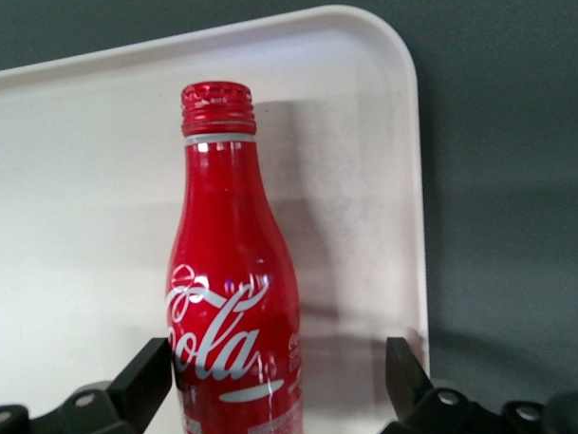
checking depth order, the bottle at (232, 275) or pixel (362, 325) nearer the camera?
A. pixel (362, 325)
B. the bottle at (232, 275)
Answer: B. the bottle at (232, 275)
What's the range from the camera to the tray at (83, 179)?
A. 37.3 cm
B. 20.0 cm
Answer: B. 20.0 cm
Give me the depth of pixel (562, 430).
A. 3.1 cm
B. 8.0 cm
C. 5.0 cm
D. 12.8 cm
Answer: B. 8.0 cm
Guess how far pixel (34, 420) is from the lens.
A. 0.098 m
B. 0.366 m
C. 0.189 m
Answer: A. 0.098 m
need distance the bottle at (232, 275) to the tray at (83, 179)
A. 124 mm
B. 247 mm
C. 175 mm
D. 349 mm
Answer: A. 124 mm
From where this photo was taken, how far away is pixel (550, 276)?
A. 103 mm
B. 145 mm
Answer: B. 145 mm
